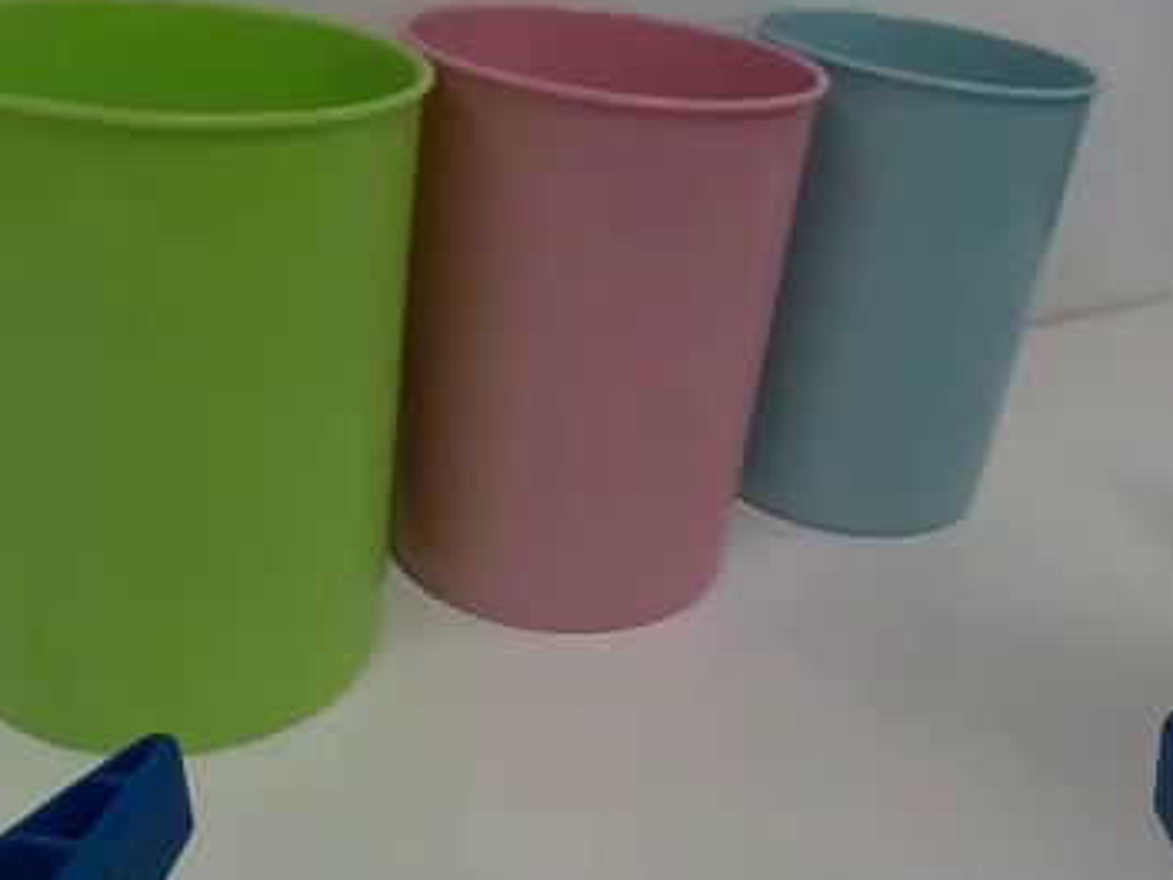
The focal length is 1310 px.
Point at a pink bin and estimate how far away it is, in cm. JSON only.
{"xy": [598, 258], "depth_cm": 46.9}
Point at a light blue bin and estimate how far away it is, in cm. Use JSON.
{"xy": [931, 198], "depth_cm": 57.5}
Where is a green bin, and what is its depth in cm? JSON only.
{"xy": [158, 325], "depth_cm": 38.2}
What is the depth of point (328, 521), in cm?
44.4
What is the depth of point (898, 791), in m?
0.474
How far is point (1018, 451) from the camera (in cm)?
76.0
